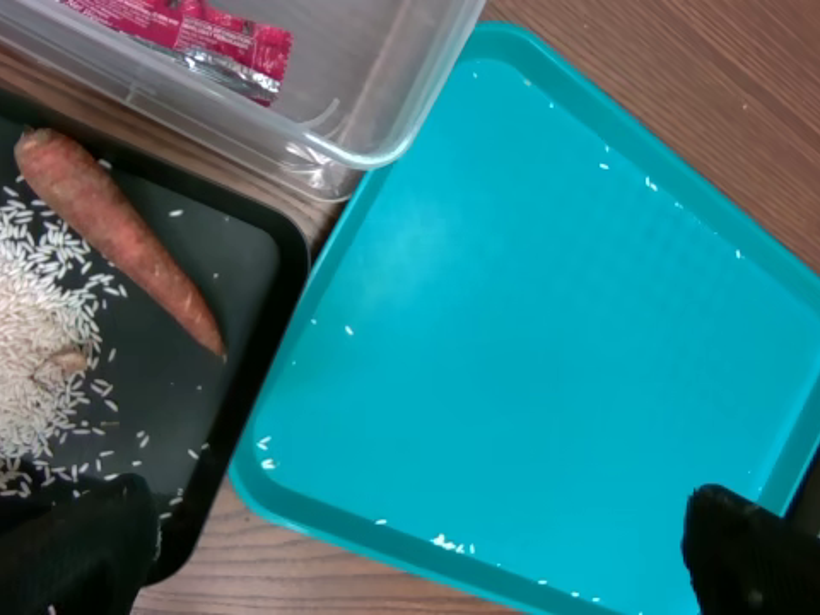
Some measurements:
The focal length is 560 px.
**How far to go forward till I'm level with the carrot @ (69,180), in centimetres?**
16.2 centimetres

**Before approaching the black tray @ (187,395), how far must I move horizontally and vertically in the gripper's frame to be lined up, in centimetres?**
12.1 centimetres left, 9.2 centimetres down

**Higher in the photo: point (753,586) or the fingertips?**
the fingertips

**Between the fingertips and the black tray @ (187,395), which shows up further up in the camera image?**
the black tray @ (187,395)

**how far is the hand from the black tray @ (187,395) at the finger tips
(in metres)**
0.224 metres

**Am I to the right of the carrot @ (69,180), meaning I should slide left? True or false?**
true

